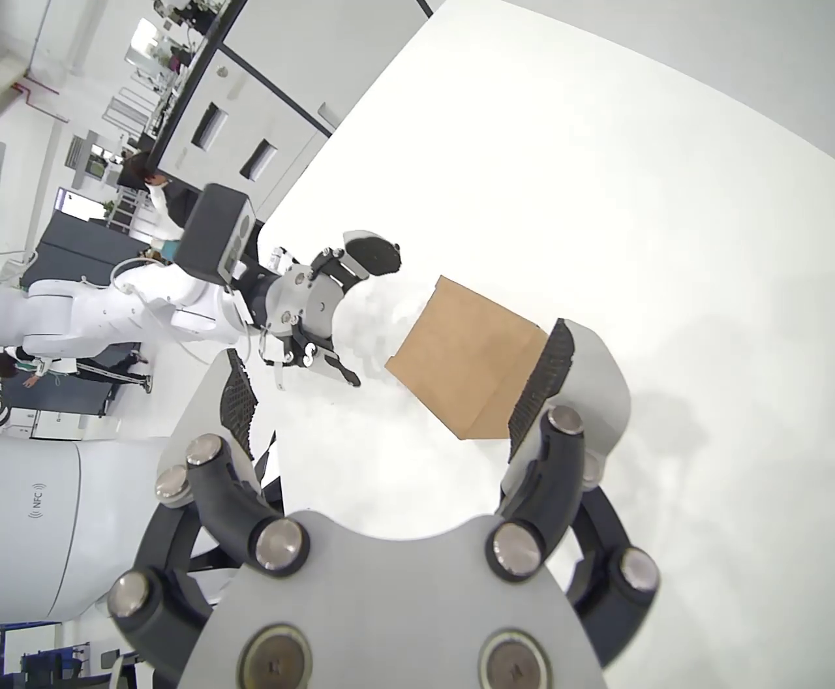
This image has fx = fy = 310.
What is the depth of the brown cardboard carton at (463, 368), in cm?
19.6
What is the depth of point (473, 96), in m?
0.372
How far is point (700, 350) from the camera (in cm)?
18.2
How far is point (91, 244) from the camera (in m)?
3.395
